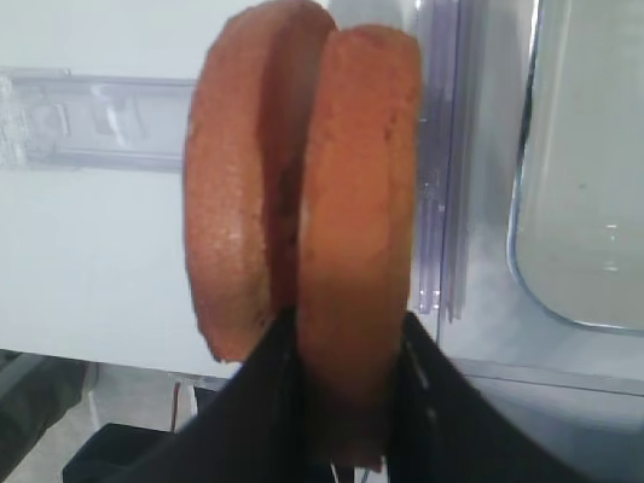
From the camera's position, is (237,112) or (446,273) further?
(446,273)

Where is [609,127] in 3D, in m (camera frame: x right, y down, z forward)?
(0.092, -0.036, 0.185)

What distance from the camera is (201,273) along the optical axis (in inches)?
4.78

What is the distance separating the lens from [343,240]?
88mm

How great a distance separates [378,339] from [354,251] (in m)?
0.015

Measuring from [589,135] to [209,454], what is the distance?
16.4 cm

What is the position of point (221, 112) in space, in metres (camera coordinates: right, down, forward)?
(-0.020, -0.025, 0.114)

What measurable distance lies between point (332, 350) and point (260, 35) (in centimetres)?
6.7

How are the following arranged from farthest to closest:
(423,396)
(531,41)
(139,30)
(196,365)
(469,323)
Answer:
1. (196,365)
2. (469,323)
3. (139,30)
4. (531,41)
5. (423,396)

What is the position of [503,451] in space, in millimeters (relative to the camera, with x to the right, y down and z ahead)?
(21, 25, 71)

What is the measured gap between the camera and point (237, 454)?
7.1 cm

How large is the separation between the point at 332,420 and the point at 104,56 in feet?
0.562

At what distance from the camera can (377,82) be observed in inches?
3.71

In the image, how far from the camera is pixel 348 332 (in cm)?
9.2

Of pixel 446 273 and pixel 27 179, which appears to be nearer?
pixel 446 273

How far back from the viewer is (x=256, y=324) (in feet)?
0.416

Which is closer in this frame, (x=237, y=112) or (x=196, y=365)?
(x=237, y=112)

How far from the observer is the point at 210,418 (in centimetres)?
8.0

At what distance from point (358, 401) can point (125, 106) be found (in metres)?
0.166

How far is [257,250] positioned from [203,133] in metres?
0.025

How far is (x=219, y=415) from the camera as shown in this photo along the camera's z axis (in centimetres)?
8.1

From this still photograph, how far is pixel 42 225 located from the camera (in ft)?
0.831

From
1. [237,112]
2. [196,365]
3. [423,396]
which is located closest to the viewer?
[423,396]
